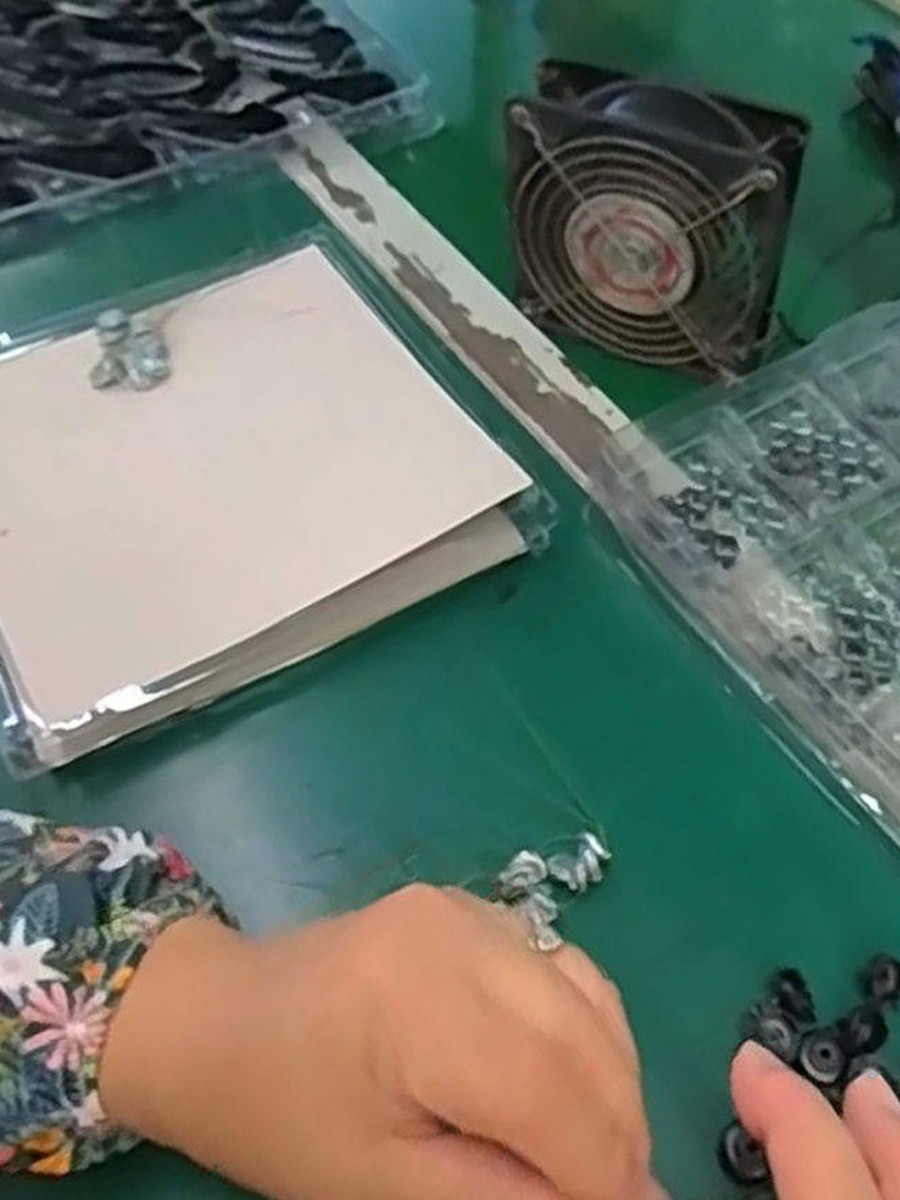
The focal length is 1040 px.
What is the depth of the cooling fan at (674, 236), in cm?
46.3
